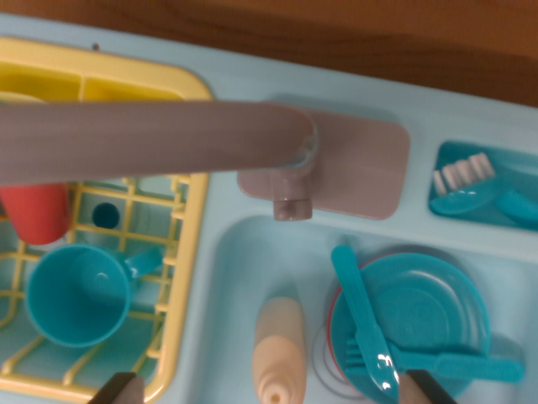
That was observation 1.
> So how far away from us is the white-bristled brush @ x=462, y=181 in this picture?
266mm
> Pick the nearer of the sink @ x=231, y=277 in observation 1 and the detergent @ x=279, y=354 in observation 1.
the detergent
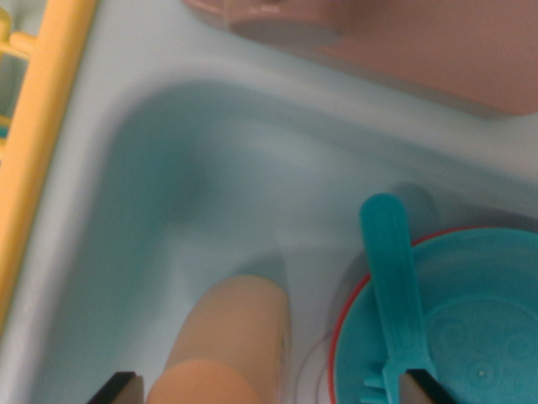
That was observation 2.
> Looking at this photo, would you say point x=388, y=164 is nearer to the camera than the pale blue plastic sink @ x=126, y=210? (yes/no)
no
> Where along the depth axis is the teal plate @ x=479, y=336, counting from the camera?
174mm
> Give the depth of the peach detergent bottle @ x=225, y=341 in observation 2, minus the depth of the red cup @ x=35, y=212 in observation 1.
-173mm
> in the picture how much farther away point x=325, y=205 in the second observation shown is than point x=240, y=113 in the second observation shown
26mm
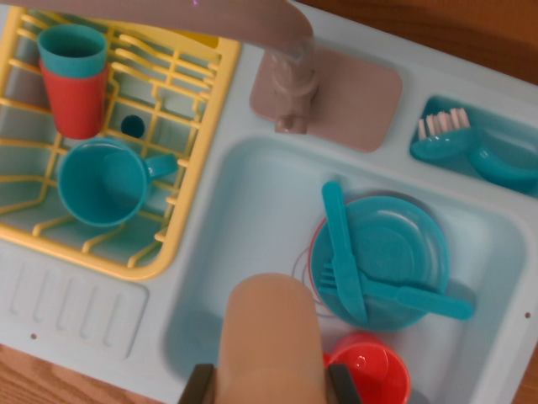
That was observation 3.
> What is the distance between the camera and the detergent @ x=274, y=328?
138mm
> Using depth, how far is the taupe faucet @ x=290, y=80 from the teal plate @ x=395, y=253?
178mm
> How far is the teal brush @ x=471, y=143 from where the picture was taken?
310mm
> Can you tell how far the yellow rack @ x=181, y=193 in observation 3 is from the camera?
323mm
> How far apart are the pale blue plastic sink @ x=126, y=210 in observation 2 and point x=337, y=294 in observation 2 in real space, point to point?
81mm
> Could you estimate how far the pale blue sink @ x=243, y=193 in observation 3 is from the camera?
387mm
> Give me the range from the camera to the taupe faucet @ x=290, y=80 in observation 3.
254mm
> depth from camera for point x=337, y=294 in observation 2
183mm
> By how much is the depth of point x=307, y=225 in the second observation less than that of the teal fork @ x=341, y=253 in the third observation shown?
192mm
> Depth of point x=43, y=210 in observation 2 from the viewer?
120mm
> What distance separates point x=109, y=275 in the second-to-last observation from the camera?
152mm
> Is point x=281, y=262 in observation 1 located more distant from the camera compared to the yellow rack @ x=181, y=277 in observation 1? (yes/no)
yes
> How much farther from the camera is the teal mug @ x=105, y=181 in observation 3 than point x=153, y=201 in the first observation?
52mm
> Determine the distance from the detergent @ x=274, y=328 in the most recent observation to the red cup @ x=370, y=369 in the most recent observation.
272mm
